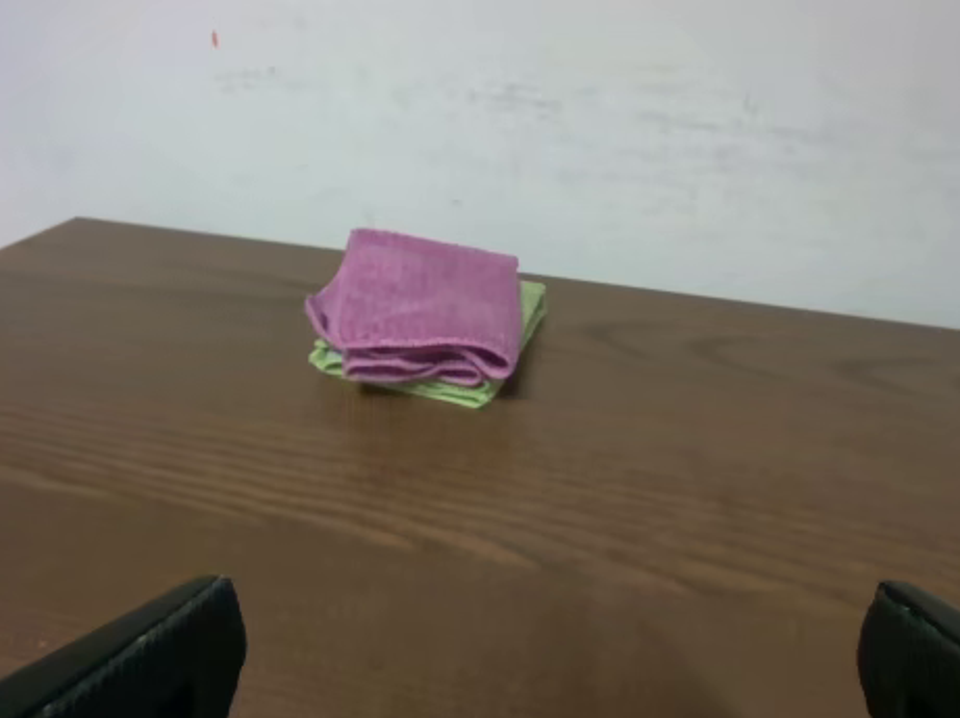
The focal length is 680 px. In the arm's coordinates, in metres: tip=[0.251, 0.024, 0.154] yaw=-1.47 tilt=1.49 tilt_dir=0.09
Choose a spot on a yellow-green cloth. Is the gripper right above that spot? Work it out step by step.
Yellow-green cloth: pixel (484, 394)
Where the gripper would land: below the image
Error right in the image ≈ -0.027 m
Error up in the image ≈ 0.304 m
Image right, in the arm's axes = (cos(yaw), sin(yaw)) = (cos(-1.47), sin(-1.47)) = (0.101, -0.995)
Image up, in the arm's axes = (-sin(yaw), cos(yaw)) = (0.995, 0.101)
Move = error right × image right + error up × image up = -0.027 × (0.101, -0.995) + 0.304 × (0.995, 0.101) = (0.300, 0.058) m
Goal = tip + move = (0.251, 0.024) + (0.300, 0.058) = (0.551, 0.082) m
Length of the move = √(0.300² + 0.058²) = 0.306 m
Lined up (within 0.02 m)? 0.306 ≥ 0.02, so no
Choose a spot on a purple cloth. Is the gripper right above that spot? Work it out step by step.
Purple cloth: pixel (419, 311)
Where the gripper would land: below the image
Error right in the image ≈ -0.070 m
Error up in the image ≈ 0.320 m
Image right, in the arm's axes = (cos(yaw), sin(yaw)) = (cos(-1.47), sin(-1.47)) = (0.101, -0.995)
Image up, in the arm's axes = (-sin(yaw), cos(yaw)) = (0.995, 0.101)
Move = error right × image right + error up × image up = -0.070 × (0.101, -0.995) + 0.320 × (0.995, 0.101) = (0.311, 0.102) m
Goal = tip + move = (0.251, 0.024) + (0.311, 0.102) = (0.562, 0.126) m
Length of the move = √(0.311² + 0.102²) = 0.327 m
Lined up (within 0.02 m)? 0.327 ≥ 0.02, so no
